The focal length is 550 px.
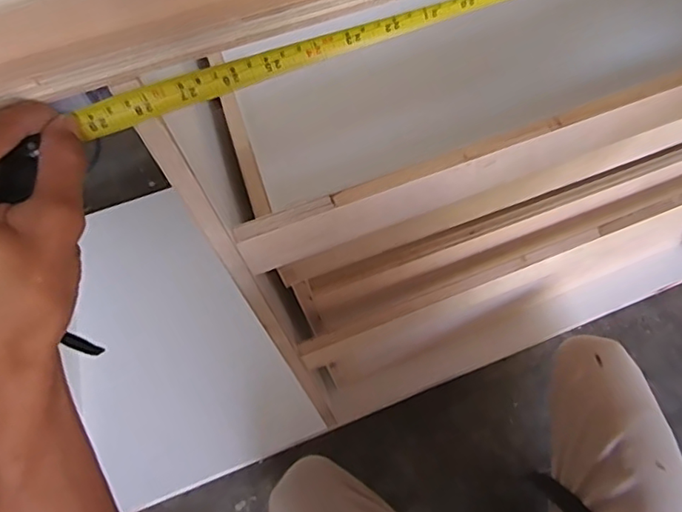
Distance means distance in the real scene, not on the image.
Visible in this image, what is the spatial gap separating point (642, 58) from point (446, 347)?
0.545m

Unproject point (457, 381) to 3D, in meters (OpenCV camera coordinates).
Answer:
(0.204, 0.216, 0.953)

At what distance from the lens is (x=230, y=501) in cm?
91.9

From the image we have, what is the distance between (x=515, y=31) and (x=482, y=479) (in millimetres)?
679

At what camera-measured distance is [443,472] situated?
890 millimetres

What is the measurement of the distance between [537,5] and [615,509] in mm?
649

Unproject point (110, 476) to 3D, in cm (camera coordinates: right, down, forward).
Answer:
(-33.5, 32.4, 88.5)

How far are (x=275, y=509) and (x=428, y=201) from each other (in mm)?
507

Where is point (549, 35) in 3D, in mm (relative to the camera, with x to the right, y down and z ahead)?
(303, -320, 760)

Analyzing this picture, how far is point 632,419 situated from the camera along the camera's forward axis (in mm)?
644

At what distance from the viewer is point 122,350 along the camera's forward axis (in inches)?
34.61

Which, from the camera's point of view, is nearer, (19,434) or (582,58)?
(19,434)

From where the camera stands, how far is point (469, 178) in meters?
0.476

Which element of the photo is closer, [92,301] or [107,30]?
[107,30]

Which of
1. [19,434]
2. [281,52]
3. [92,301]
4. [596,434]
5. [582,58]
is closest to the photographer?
[19,434]

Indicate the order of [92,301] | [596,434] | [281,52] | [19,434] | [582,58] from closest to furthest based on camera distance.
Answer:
1. [19,434]
2. [281,52]
3. [596,434]
4. [582,58]
5. [92,301]

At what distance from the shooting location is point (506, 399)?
3.045 feet

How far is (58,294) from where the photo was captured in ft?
0.910

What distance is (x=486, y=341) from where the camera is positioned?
0.954 m

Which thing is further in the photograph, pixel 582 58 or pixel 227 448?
pixel 227 448

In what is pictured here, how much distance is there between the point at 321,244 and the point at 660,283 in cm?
73.4

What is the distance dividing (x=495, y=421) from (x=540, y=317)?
0.639 feet

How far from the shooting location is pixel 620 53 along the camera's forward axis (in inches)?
28.78
